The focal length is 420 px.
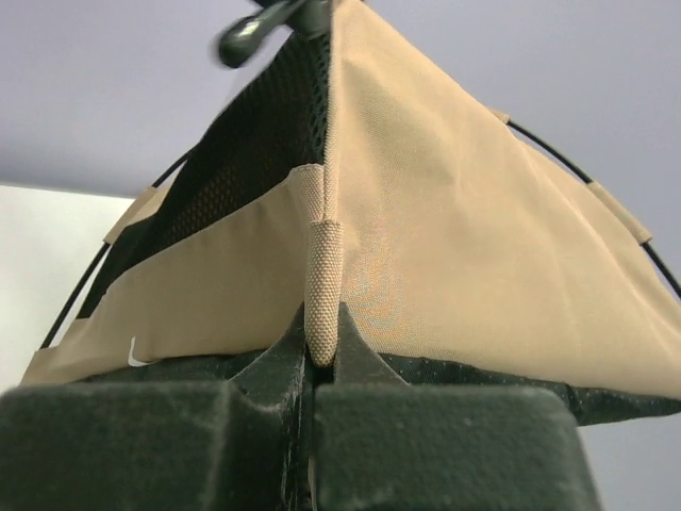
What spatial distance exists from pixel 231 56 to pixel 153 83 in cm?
68.8

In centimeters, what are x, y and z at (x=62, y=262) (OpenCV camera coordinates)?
(-34.6, 0.6, 50.9)

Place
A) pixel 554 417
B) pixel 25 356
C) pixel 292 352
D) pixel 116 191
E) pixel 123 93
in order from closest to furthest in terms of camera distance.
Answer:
pixel 554 417 → pixel 292 352 → pixel 25 356 → pixel 123 93 → pixel 116 191

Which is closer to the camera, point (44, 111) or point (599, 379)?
point (599, 379)

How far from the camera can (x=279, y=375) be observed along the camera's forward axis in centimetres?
8.5

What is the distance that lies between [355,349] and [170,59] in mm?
715

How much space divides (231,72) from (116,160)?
0.26 m

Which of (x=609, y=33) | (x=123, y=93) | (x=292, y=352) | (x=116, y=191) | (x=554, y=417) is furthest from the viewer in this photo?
(x=116, y=191)

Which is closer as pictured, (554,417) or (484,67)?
(554,417)

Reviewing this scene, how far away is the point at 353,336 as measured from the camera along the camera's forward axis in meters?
0.11

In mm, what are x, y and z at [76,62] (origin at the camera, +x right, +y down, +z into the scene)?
(-368, -269, 568)

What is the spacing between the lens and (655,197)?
508 mm

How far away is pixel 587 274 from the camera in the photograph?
25.1 cm

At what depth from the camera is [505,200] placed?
239 mm

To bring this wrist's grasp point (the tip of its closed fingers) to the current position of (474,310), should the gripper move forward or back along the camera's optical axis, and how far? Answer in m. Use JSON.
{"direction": "forward", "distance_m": 0.051}

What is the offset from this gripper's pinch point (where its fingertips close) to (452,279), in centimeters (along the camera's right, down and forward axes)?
(5.9, -0.9, 5.2)

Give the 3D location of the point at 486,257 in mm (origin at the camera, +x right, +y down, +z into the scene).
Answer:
(74, 0, 216)

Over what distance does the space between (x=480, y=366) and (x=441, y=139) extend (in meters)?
0.12

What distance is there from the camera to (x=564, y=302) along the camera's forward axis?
233 millimetres

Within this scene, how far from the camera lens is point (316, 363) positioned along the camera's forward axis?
0.10 m

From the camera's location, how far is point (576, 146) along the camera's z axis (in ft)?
1.80

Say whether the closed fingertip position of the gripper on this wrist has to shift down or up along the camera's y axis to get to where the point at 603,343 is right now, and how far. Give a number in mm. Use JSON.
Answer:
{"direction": "down", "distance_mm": 29}

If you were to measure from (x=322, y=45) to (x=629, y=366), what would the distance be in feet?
0.78

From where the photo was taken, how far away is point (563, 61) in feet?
1.79

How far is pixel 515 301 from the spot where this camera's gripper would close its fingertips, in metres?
0.12

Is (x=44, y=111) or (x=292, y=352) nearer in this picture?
(x=292, y=352)

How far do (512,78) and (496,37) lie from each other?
6.2 centimetres
